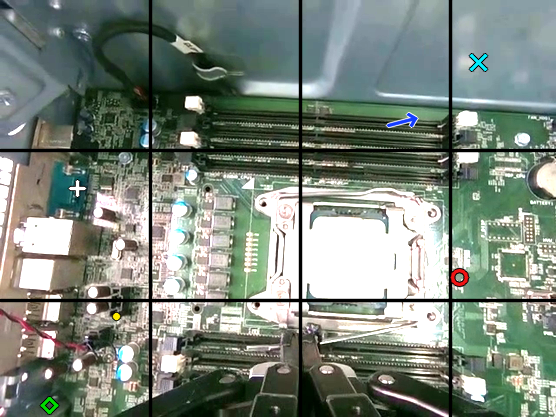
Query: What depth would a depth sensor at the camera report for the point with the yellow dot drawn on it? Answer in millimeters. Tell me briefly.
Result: Looks like 177 millimetres.
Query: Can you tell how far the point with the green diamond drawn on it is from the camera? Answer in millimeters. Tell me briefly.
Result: I'd say 176 millimetres.
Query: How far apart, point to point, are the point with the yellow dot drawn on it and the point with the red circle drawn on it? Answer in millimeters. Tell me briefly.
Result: It comes to 185 millimetres.
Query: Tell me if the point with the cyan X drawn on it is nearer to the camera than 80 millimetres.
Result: no
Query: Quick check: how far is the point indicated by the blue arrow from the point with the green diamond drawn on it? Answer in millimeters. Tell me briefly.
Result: They're about 253 millimetres apart.
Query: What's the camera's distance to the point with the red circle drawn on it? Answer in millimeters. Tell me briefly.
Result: About 189 millimetres from the camera.
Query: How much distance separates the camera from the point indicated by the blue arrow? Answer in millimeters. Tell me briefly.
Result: Approximately 200 millimetres.
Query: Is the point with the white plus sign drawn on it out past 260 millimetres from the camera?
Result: no
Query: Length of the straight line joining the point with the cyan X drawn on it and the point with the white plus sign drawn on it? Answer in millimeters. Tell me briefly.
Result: About 218 millimetres.
